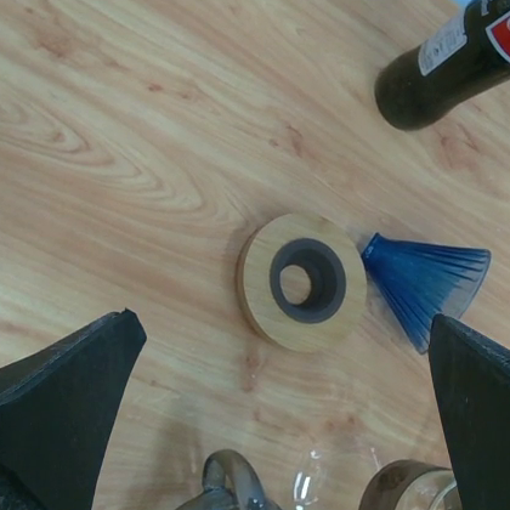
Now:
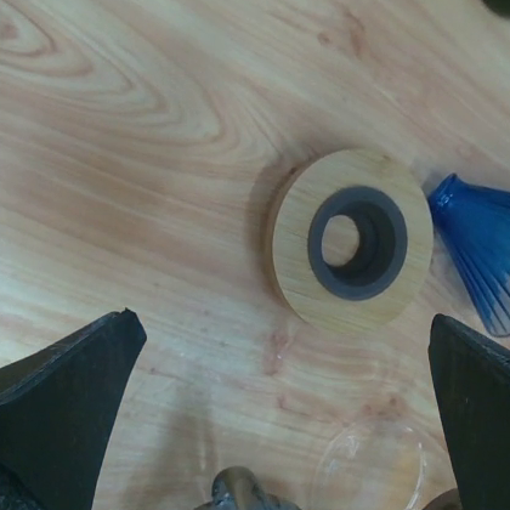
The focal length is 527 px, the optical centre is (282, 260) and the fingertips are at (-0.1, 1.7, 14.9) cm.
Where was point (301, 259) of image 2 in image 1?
[265, 290]
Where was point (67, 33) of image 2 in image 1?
[97, 138]
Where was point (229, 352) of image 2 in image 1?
[213, 371]
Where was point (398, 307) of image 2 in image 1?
[345, 332]
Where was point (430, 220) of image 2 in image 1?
[362, 265]
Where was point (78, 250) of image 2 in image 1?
[98, 286]
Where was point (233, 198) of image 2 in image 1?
[213, 251]
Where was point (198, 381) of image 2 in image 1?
[188, 394]
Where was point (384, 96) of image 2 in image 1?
[320, 181]
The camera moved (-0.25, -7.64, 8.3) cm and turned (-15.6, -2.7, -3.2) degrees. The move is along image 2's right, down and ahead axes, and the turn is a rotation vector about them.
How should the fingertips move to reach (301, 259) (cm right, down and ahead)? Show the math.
In image 1: (265, 290)
Lens distortion: small
Without the rotation = (265, 290) rotated by (15.6, 2.7, 3.2) degrees = (292, 144)
Shift in y = 144 − 259 = -115 px
Pixels from centre = 144 − 260 = -116 px
Depth = (focal length × move down − pixels from centre × move ahead) / shift = (527 × (-7.64) − (-116) × 8.3) / (-115) = (-4026.28 − (-962.8)) / (-115) = -3063.48 / (-115) = 26.6 cm
Right of the camera = (x − centre x) × depth / focal length = (301 − 282) × 26.6 / 527 = 1.0 cm
Down from the camera = (y − centre y) × depth / focal length = (259 − 260) × 26.6 / 527 = -0.1 cm
Offset = (right, down, depth) − fingertips = (1.0, -0.1, 26.6) − (-0.1, 1.7, 14.9) = (1.1, -1.8, 11.7) cm
Would the fingertips close on that exact spot? no
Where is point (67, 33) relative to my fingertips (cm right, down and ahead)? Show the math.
In image 1: (97, 138)
Lens distortion: small
Without the rotation = (97, 138) rotated by (15.6, 2.7, 3.2) degrees = (118, -35)
Shift in y = -35 − 33 = -68 px
Pixels from centre = -35 − 260 = -295 px
Depth = (focal length × move down − pixels from centre × move ahead) / shift = (527 × (-7.64) − (-295) × 8.3) / (-68) = (-4026.28 − (-2448.5)) / (-68) = -1577.78 / (-68) = 23.2 cm
Right of the camera ≈ -9.6 cm
Down from the camera ≈ -10.1 cm
Offset = (right, down, depth) − fingertips = (-9.6, -10.1, 23.2) − (-0.1, 1.7, 14.9) = (-9.5, -11.8, 8.3) cm
Would the fingertips close on that exact spot? no
